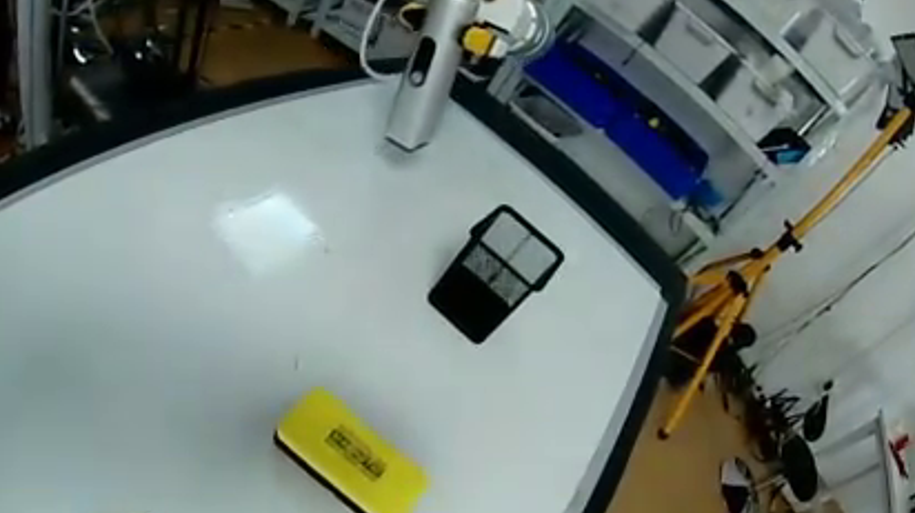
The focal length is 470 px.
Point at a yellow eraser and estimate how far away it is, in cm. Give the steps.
Pixel: (327, 438)
Opposite edges: (292, 410), (412, 509)
Size in pixels = sqrt((412 - 292)^2 + (509 - 410)^2) = 156 px
Physical size: about 10.8 cm
Distance from the camera = focal length * physical size / size in pixels = 470 * 10.8 / 156 = 32.5 cm
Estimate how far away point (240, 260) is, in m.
0.391
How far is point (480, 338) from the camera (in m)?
0.449
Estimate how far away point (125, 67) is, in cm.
106.7
